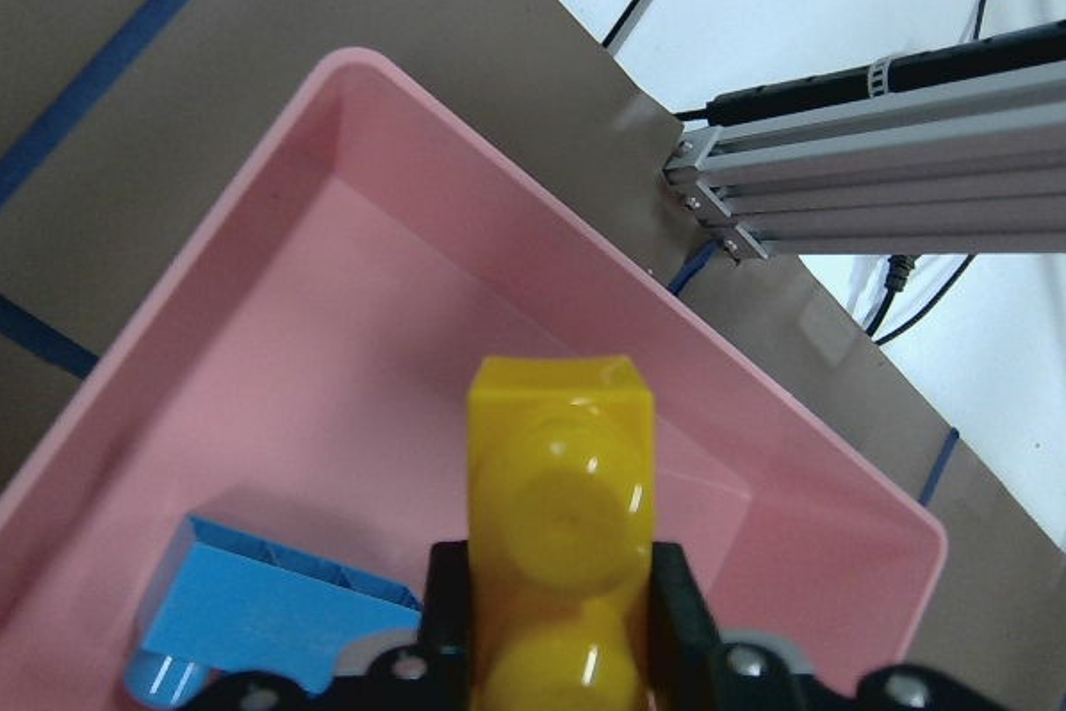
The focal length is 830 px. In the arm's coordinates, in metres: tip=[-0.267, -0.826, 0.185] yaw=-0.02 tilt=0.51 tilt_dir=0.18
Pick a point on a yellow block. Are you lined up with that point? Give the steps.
Yellow block: pixel (560, 430)
Going straight down, the gripper lands at: (564, 583)
Gap right in the picture ≈ -0.015 m
Gap up in the picture ≈ 0.035 m
Picture right, in the arm's axes = (cos(yaw), sin(yaw)) = (cos(-0.02), sin(-0.02)) = (1.000, -0.020)
Picture up, in the arm's axes = (-sin(yaw), cos(yaw)) = (0.020, 1.000)
Move = gap right × picture right + gap up × picture up = -0.015 × (1.000, -0.020) + 0.035 × (0.020, 1.000) = (-0.014, 0.035) m
Goal = tip + move = (-0.267, -0.826) + (-0.014, 0.035) = (-0.281, -0.791) m
Distance to move = √((-0.014)² + 0.035²) = 0.038 m
Lined up (within 0.02 m)? 0.038 ≥ 0.02, so no
